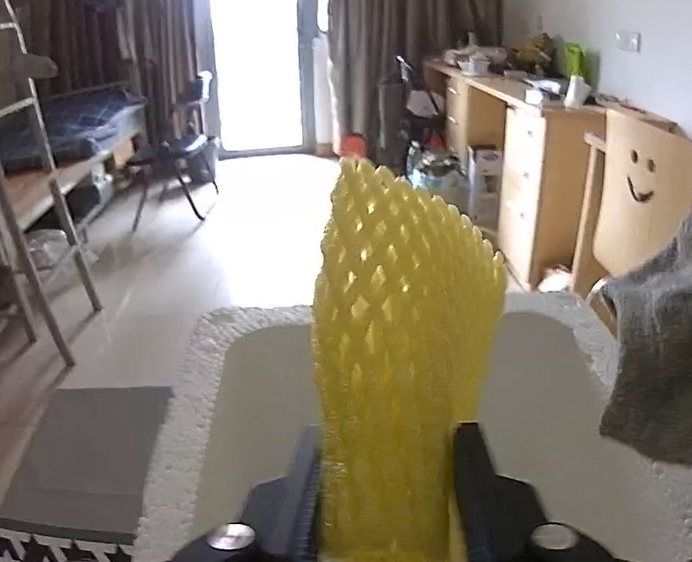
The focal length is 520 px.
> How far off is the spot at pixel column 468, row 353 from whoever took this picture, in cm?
approx. 12.9 centimetres
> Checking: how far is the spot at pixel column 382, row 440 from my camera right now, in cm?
approx. 9.5 centimetres
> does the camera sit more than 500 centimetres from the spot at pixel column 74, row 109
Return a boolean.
false
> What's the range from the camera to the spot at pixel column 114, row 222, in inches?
approx. 108.9 inches
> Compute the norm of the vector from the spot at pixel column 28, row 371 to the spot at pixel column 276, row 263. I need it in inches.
approx. 44.9 inches
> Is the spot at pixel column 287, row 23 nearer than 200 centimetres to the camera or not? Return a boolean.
false
